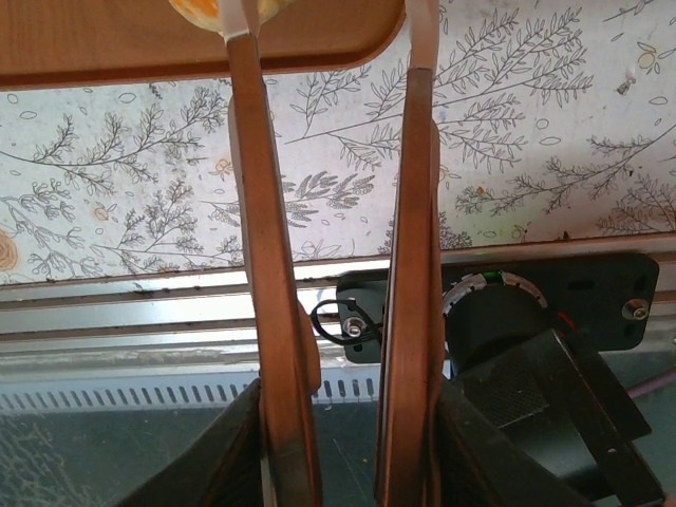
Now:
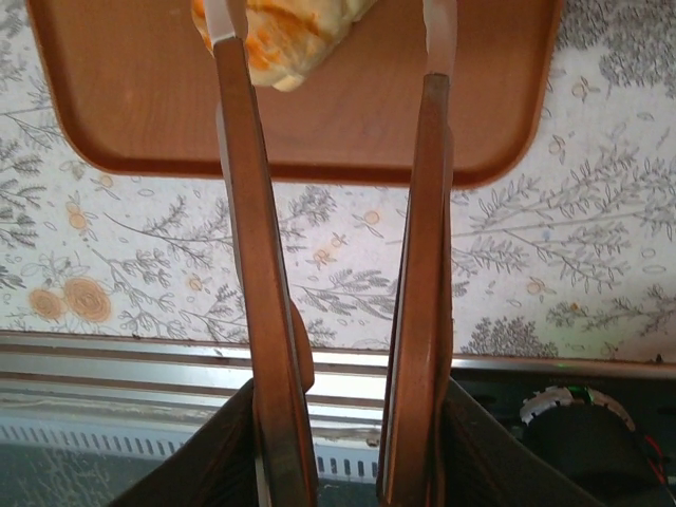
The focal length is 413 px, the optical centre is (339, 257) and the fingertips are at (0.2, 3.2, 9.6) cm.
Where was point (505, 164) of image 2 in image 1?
[387, 34]
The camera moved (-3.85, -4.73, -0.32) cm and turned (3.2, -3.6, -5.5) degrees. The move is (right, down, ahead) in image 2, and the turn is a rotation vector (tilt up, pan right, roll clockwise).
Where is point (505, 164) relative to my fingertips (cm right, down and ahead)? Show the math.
In image 1: (387, 34)
Lens distortion: small
Without the rotation = (387, 34) rotated by (-3.2, 3.6, 5.5) degrees = (432, 67)
Shift in y = 67 - 164 = -97 px
Pixels from centre = 67 - 257 = -190 px
Depth = (focal length × move down - pixels from centre × move ahead) / shift = (413 × (-4.73) - (-190) × (-0.32)) / (-97) = (-1953.49 - 60.8) / (-97) = -2014.29 / (-97) = 20.8 cm
Right of the camera = (x - centre x) × depth / focal length = (505 - 339) × 20.8 / 413 = 8.4 cm
Down from the camera = (y - centre y) × depth / focal length = (164 - 257) × 20.8 / 413 = -4.7 cm
Offset = (right, down, depth) - fingertips = (8.4, -4.7, 20.8) - (0.2, 3.2, 9.6) = (8.2, -7.9, 11.2) cm
Between the fingers? no
